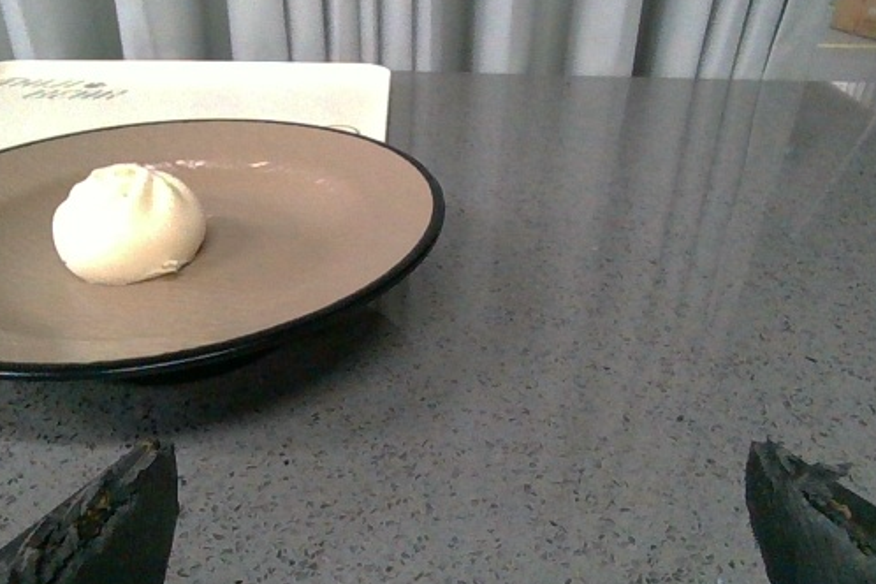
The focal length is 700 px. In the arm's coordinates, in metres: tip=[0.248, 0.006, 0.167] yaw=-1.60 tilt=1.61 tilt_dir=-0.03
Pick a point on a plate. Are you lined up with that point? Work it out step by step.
Plate: at (321, 252)
Spot straight below the gripper: below the picture
Gap right in the picture ≈ -0.039 m
Gap up in the picture ≈ 0.192 m
Picture right, in the arm's axes = (cos(yaw), sin(yaw)) = (cos(-1.60), sin(-1.60)) = (-0.029, -1.000)
Picture up, in the arm's axes = (-sin(yaw), cos(yaw)) = (1.000, -0.029)
Move = gap right × picture right + gap up × picture up = -0.039 × (-0.029, -1.000) + 0.192 × (1.000, -0.029) = (0.193, 0.033) m
Goal = tip + move = (0.248, 0.006) + (0.193, 0.033) = (0.441, 0.039) m
Length of the move = √(0.193² + 0.033²) = 0.196 m
Lined up (within 0.02 m)? 0.196 ≥ 0.02, so no
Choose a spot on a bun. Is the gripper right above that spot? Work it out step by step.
Bun: at (129, 222)
Spot straight below the gripper: below the picture
Gap right in the picture ≈ -0.106 m
Gap up in the picture ≈ 0.167 m
Picture right, in the arm's axes = (cos(yaw), sin(yaw)) = (cos(-1.60), sin(-1.60)) = (-0.029, -1.000)
Picture up, in the arm's axes = (-sin(yaw), cos(yaw)) = (1.000, -0.029)
Move = gap right × picture right + gap up × picture up = -0.106 × (-0.029, -1.000) + 0.167 × (1.000, -0.029) = (0.170, 0.101) m
Goal = tip + move = (0.248, 0.006) + (0.170, 0.101) = (0.418, 0.107) m
Length of the move = √(0.170² + 0.101²) = 0.198 m
Lined up (within 0.02 m)? 0.198 ≥ 0.02, so no
